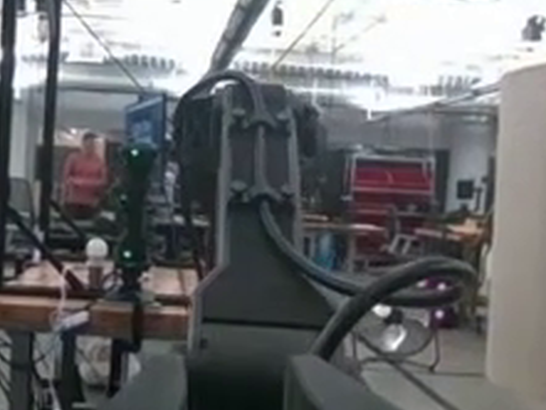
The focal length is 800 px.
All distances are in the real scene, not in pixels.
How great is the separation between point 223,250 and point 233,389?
0.269ft

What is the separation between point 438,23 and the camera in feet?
16.418

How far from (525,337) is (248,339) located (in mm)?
339

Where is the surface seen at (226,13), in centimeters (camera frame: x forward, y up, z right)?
(488.2, 113.7, -30.2)

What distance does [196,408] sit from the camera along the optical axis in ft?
1.030

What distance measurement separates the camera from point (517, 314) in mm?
617

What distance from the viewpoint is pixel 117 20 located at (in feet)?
15.679

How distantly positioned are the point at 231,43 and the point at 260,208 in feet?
15.102

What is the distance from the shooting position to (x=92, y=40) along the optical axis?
4.765m

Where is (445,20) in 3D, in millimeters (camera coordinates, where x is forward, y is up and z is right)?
(5005, 1072, 981)

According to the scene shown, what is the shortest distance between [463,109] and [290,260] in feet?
15.747

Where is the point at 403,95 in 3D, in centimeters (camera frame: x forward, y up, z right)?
(501.9, 64.7, 74.9)

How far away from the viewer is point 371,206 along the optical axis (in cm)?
484.2

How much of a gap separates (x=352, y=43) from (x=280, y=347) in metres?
4.763

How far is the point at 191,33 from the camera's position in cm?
487.6

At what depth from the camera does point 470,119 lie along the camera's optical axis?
5.017m

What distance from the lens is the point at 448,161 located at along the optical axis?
4.976m
